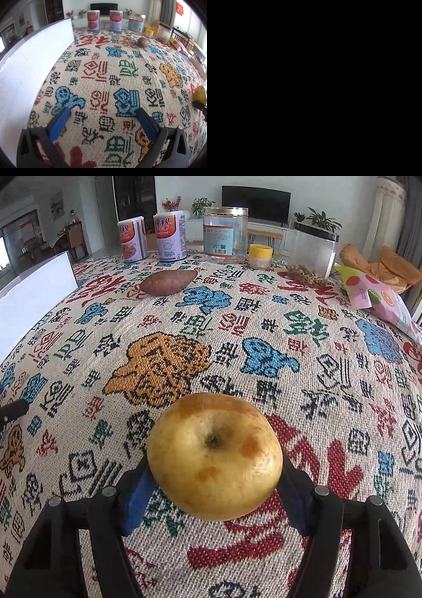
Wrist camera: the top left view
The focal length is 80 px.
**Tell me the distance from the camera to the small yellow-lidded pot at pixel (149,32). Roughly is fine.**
0.31 m

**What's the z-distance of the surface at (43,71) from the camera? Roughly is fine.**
0.14 m

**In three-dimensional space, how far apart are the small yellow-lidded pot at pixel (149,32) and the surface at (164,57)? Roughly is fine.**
0.21 m

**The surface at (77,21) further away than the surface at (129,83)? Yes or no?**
Yes

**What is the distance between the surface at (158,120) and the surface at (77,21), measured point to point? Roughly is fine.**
3.02 m

